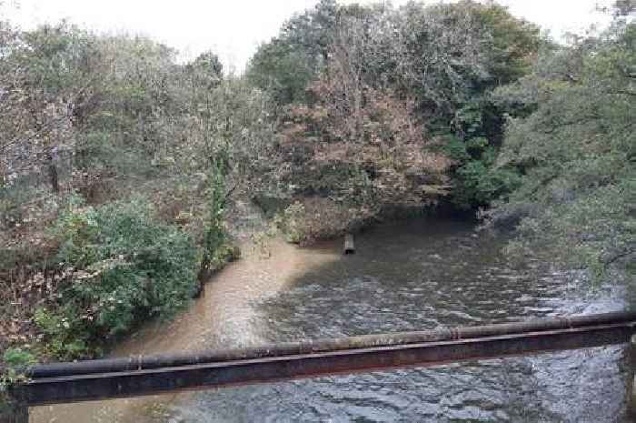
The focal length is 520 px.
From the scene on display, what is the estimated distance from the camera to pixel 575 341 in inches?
292

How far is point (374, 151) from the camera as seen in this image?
20188 millimetres

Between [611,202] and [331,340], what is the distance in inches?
186

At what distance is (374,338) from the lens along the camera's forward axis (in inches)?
271

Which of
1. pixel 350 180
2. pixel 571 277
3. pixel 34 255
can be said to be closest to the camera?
pixel 34 255

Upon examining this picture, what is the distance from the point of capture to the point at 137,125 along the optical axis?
60.1ft

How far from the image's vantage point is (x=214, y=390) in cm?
934

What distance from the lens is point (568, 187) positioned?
9.64 metres

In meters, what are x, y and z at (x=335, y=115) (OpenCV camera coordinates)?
(0.74, -4.01, 21.56)

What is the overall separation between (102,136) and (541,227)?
1189 cm

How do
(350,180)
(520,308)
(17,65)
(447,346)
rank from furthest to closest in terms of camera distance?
(350,180), (520,308), (17,65), (447,346)

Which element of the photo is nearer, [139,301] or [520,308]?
[139,301]

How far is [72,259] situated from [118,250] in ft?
3.24

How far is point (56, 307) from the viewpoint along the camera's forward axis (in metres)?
9.86

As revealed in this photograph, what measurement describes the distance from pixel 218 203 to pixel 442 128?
1353 centimetres

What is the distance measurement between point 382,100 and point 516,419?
15.2m

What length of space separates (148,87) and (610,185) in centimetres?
1655

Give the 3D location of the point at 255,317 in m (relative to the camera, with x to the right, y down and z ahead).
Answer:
(-1.53, 2.61, 12.72)

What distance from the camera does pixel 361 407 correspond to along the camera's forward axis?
28.3ft

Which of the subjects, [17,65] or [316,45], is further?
[316,45]

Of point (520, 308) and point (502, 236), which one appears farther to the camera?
point (502, 236)

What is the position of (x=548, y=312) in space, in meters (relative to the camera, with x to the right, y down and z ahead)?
(5.57, 2.44, 12.52)

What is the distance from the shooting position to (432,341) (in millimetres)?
7039
